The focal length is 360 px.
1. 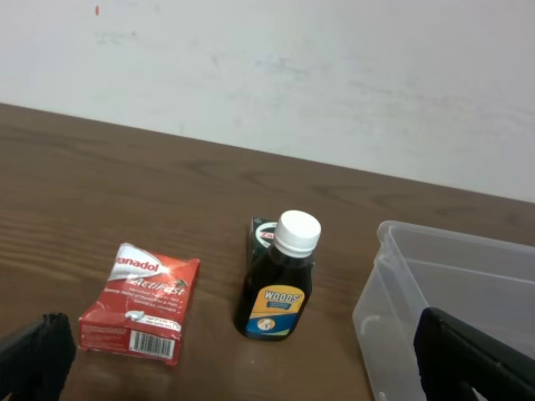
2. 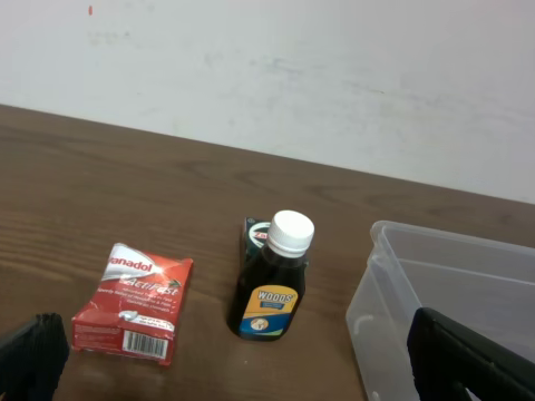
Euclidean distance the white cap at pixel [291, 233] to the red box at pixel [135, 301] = 12.0 cm.
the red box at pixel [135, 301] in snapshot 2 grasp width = 6.3 cm.
